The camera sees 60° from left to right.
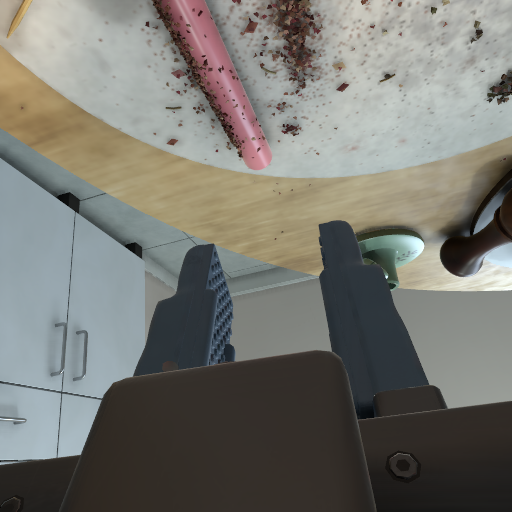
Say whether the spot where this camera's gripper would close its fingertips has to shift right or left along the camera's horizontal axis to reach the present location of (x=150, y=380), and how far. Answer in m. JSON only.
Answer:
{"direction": "left", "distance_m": 0.020}

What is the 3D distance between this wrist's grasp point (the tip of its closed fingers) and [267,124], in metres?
0.105

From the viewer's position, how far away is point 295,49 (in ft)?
0.626

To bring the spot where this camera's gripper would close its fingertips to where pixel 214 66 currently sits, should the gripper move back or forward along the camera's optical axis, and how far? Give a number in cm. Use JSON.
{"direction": "forward", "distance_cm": 2.0}

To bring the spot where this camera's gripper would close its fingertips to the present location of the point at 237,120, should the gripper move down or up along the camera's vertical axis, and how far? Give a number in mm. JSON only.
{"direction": "up", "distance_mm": 66}

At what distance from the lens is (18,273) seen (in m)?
1.192

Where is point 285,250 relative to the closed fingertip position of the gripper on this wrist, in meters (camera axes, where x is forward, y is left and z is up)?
(0.224, -0.019, 0.008)

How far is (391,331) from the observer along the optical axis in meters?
0.098

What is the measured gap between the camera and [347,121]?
23.9 centimetres

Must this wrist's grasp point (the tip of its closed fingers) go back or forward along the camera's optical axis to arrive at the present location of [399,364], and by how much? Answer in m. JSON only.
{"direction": "back", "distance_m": 0.068}

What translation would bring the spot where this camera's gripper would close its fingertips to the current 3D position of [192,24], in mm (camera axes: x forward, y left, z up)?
(3, 29, 87)

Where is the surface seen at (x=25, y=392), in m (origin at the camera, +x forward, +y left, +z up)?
(1.123, 0.580, -0.343)

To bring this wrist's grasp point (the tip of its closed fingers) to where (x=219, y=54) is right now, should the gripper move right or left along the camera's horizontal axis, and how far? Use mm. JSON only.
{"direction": "left", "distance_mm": 21}

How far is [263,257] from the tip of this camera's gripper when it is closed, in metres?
0.232

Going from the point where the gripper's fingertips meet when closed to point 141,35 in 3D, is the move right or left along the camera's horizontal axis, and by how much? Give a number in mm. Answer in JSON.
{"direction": "left", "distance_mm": 52}

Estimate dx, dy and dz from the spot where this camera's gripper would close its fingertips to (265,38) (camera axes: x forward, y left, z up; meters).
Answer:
(0.028, 0.002, 0.094)

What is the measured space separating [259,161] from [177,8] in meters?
0.094

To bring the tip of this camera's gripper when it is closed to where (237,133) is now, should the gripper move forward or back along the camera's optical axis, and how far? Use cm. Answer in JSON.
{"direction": "forward", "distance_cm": 5.7}

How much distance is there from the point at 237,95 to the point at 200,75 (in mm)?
20
